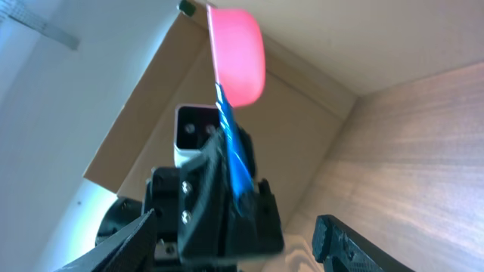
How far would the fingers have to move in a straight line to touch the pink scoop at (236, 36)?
About 11.0cm from the pink scoop at (236, 36).
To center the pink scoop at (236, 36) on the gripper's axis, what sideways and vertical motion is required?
It's 0.2cm left and 6.4cm up.
